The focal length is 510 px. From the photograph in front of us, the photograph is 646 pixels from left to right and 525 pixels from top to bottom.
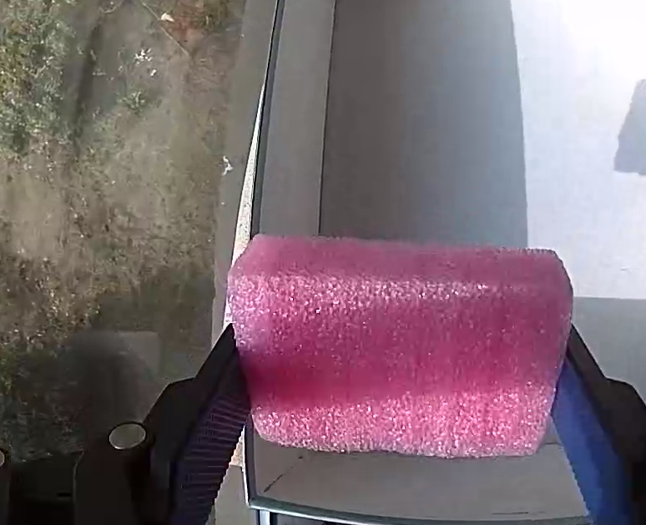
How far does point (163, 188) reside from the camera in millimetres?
1264

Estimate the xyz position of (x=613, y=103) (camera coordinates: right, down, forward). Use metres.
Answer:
(0.159, -0.086, 0.240)

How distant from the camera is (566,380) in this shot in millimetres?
93

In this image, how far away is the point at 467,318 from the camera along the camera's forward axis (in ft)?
0.308

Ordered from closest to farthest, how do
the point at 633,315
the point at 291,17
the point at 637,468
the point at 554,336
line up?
1. the point at 637,468
2. the point at 554,336
3. the point at 291,17
4. the point at 633,315

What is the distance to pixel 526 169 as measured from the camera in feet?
0.816

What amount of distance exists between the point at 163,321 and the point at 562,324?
122.5 cm

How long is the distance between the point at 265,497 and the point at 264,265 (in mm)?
103

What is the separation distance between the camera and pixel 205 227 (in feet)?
4.029

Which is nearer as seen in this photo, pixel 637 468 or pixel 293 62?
pixel 637 468

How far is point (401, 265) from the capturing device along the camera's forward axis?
0.099 m

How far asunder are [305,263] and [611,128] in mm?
222

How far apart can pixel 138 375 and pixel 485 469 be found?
1177 mm

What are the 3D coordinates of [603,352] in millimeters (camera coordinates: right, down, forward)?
(141, 50, 231)

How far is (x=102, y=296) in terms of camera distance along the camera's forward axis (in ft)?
4.172

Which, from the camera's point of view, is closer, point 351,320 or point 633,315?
point 351,320

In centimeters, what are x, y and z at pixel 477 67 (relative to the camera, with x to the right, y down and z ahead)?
(8.4, -10.8, 25.9)

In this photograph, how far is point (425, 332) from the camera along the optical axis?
0.316 feet

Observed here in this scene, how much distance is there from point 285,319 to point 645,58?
0.879ft

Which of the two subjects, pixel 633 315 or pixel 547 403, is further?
pixel 633 315

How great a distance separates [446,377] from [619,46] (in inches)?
9.85

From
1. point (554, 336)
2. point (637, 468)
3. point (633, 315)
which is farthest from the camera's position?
point (633, 315)

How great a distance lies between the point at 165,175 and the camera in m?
1.266
